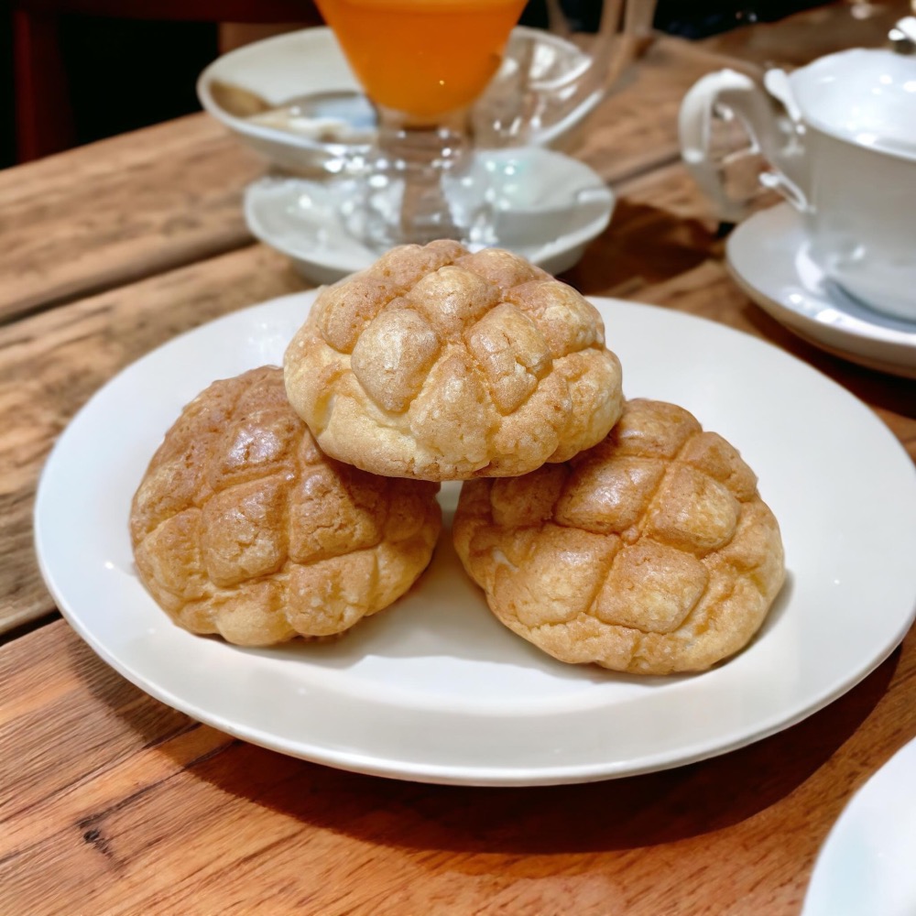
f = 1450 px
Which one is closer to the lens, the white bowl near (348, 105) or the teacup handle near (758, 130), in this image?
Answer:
The teacup handle.
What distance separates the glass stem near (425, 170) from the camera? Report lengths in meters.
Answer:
0.542 m.
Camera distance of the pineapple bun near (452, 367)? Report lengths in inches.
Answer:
13.9 in.
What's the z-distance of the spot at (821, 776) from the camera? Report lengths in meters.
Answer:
0.356 m.
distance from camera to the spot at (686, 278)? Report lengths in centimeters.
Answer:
52.7 cm.
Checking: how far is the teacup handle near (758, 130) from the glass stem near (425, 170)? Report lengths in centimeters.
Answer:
12.3 cm.
